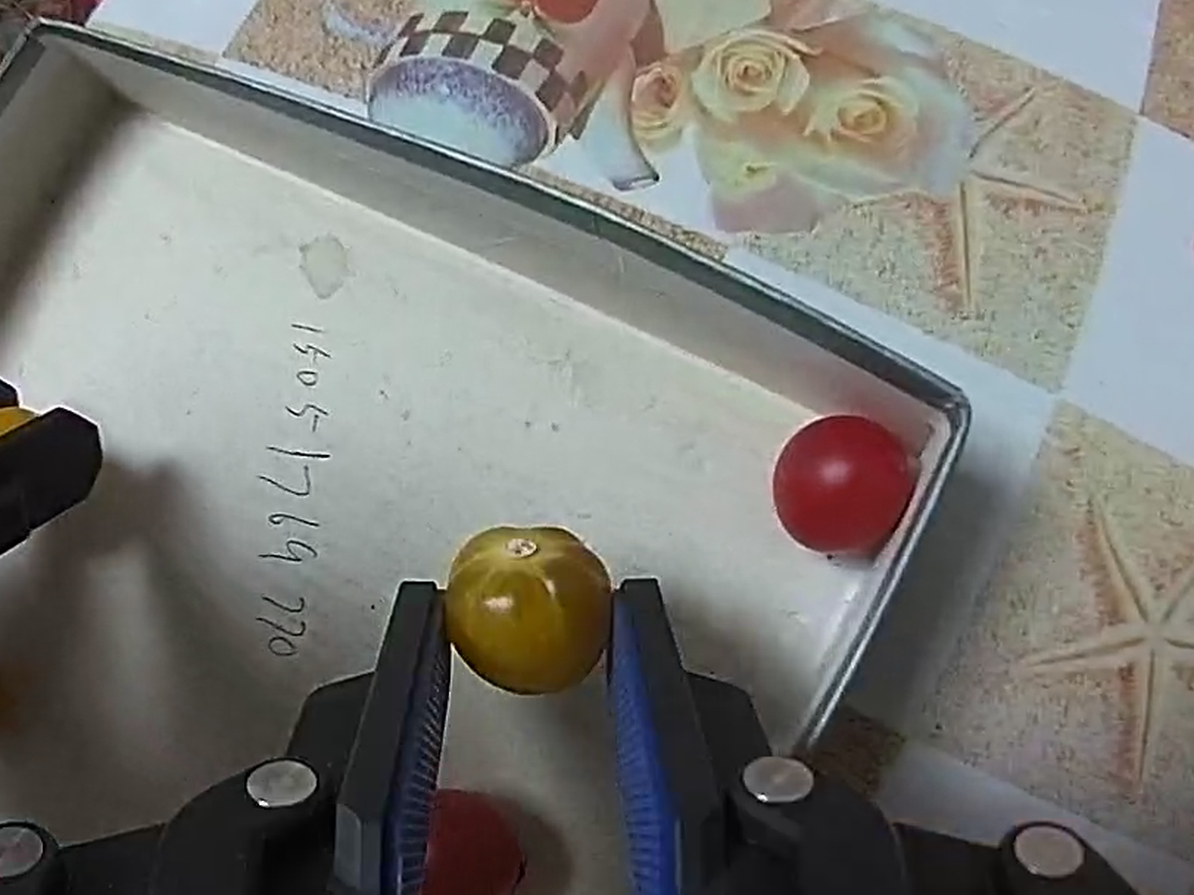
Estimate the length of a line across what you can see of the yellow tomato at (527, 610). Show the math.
Physical size ≈ 2.2 cm
Endpoints: (527, 527), (527, 692)
Size in the image = 692 - 527 = 165 px
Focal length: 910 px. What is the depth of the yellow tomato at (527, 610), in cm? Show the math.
Depth = focal length * physical size / size in the image = 910 * 2.2 / 165 = 12.1 cm
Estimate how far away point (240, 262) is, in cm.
18.3
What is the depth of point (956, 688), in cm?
13.2
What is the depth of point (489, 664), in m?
0.116
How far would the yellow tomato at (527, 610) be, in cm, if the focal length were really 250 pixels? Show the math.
Depth = focal length * physical size / size in the image = 250 * 2.2 / 165 = 3.3 cm
